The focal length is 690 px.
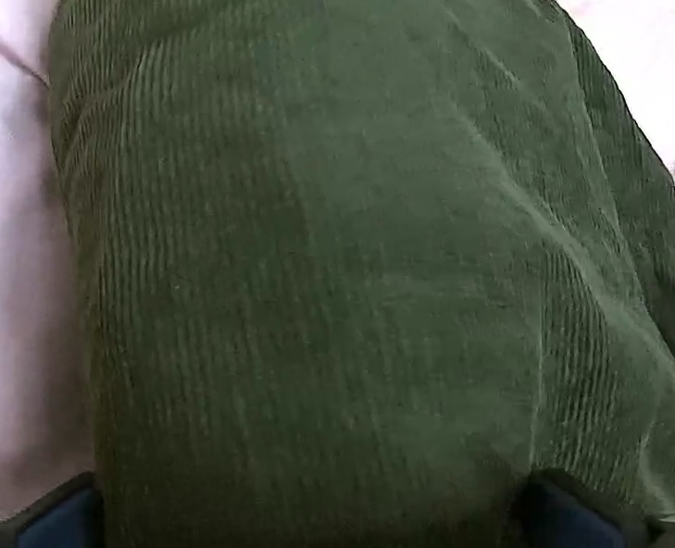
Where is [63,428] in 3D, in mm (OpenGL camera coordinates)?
(-73, -41, -171)

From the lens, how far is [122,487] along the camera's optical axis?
0.11 metres

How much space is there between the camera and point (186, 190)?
0.12m

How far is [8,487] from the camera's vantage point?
0.506 feet

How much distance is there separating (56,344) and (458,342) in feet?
0.38

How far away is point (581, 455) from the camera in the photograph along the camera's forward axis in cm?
13.4

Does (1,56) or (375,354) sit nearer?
(375,354)

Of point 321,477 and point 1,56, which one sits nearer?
point 321,477

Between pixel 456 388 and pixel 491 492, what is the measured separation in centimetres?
1.9

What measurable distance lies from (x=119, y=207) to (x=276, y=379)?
46mm

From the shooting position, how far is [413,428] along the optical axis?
0.369 ft

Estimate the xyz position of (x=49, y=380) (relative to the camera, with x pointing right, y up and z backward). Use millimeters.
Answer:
(-78, -29, -175)

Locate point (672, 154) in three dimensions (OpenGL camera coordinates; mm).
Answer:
(236, 86, -442)

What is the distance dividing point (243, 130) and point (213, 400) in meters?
0.05

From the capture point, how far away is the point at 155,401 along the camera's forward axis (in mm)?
113

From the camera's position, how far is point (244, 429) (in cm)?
10.9

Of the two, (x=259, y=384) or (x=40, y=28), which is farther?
(x=40, y=28)

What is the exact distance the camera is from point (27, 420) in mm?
166

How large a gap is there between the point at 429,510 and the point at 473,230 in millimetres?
53

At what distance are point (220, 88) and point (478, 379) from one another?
7.4 cm

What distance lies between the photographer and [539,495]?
0.380 feet
